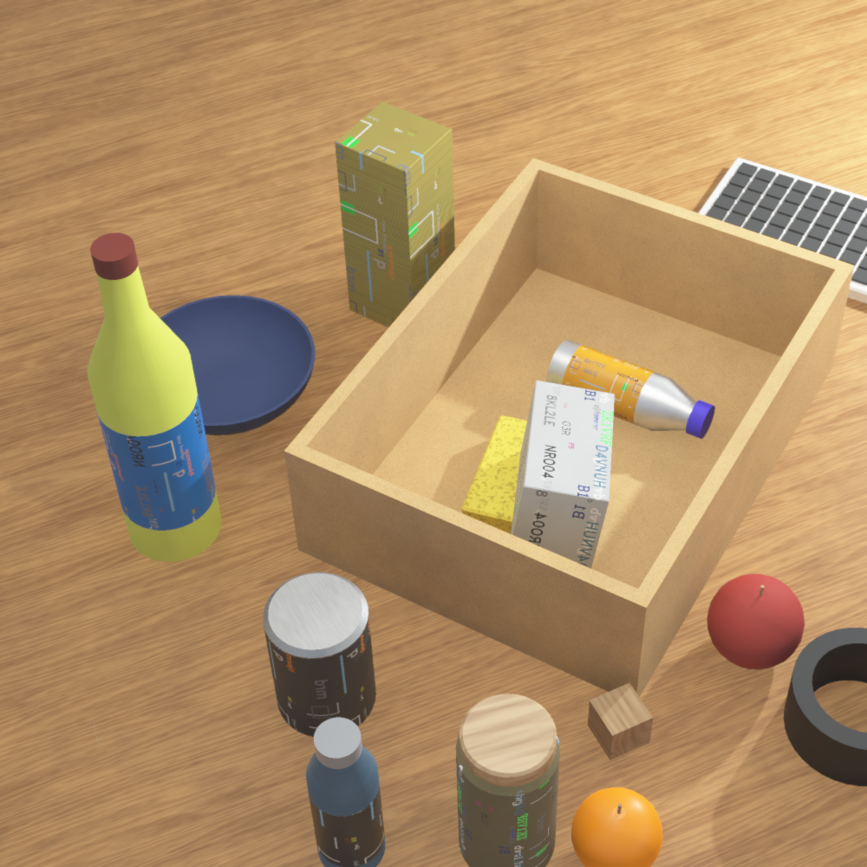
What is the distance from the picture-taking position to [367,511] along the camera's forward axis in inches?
48.73

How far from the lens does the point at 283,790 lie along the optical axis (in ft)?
3.877

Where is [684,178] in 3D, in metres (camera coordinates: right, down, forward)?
(0.249, -0.253, 1.634)

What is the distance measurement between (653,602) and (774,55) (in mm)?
840

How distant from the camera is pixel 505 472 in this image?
1.342 metres

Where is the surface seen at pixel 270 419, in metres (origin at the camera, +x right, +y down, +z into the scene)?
(-0.137, -0.012, 1.382)

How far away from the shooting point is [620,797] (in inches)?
43.64

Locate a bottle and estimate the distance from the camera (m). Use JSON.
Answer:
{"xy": [345, 798], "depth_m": 1.060}

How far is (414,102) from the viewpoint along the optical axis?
1729 mm

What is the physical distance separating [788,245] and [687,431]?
0.584 feet

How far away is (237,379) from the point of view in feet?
4.778

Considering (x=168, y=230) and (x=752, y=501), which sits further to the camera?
(x=168, y=230)

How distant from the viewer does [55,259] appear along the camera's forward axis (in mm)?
1577

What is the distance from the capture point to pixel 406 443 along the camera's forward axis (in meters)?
1.401

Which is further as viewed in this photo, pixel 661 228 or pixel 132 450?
pixel 661 228

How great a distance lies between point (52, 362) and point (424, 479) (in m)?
0.367

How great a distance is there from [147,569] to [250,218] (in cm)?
43.3

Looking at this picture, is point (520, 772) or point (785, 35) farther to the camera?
point (785, 35)
